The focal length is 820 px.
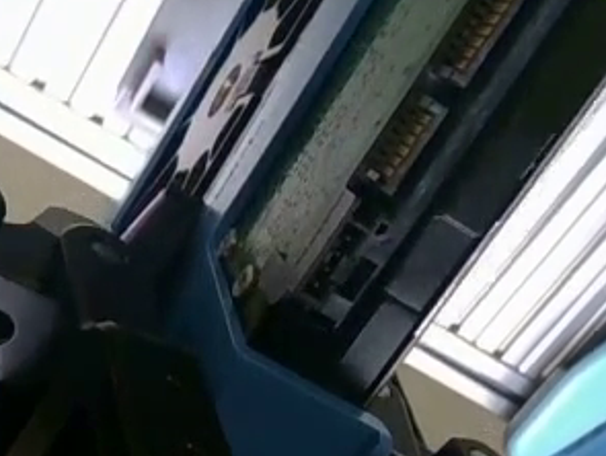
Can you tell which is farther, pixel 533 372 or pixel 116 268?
pixel 533 372

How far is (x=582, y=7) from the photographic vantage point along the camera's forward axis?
0.370 feet

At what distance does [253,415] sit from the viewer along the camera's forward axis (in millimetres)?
109

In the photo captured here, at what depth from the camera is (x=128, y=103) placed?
494 millimetres

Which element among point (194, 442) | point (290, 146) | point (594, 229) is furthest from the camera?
point (594, 229)

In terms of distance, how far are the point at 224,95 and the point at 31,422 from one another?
9.9 cm

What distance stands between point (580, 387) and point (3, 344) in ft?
1.649

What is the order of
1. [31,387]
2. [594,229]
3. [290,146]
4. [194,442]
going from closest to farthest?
[194,442] → [31,387] → [290,146] → [594,229]

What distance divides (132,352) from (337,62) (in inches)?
2.48

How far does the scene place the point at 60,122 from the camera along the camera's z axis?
0.493 meters

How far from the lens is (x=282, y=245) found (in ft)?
0.405

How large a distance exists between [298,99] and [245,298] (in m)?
0.034

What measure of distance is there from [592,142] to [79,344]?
1.579 feet

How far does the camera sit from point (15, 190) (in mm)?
1318

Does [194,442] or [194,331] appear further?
[194,331]

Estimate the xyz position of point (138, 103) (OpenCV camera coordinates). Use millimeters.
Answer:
(-100, -75, 493)

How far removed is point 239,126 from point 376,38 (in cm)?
3.9

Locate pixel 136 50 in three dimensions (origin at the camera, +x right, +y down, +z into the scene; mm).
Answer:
(-99, -105, 482)

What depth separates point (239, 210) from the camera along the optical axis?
136mm

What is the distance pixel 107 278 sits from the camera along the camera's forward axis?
11.3cm

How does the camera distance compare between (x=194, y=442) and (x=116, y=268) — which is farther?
(x=116, y=268)

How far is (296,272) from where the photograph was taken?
11.8 cm

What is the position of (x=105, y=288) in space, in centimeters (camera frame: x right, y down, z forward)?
(-2.7, 0.8, 11.0)
